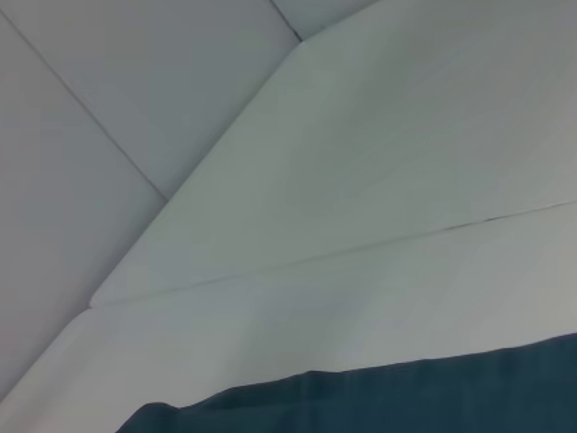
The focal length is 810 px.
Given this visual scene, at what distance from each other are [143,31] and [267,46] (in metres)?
0.227

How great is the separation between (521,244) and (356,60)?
1.929ft

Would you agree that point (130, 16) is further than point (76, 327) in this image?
Yes

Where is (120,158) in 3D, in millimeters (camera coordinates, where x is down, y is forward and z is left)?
(-77, 1073, 223)

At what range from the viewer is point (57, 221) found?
100.3 cm

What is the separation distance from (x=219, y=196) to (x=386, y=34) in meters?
0.306

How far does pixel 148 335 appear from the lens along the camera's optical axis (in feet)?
2.597

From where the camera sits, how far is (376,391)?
0.475 m

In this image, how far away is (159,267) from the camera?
36.48 inches

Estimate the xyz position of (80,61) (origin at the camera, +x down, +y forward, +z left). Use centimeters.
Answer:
(-20.3, 104.9, 27.2)

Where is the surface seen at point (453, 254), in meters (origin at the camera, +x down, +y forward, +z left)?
(0.025, 0.554, -0.110)

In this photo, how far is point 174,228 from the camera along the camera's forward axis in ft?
3.285

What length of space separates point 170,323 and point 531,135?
374 millimetres

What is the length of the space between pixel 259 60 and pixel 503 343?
0.877 m

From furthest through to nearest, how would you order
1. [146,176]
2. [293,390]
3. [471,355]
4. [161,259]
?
[146,176] → [161,259] → [293,390] → [471,355]

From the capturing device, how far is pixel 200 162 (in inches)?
45.75

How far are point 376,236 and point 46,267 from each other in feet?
1.644

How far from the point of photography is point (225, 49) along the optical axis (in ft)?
3.985

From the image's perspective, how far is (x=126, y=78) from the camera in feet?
3.582

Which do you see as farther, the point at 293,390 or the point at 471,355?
the point at 293,390

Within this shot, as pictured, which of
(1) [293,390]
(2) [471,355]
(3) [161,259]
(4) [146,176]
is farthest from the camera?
(4) [146,176]

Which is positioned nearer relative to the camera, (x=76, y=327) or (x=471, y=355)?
(x=471, y=355)

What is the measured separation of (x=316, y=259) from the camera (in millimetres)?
680
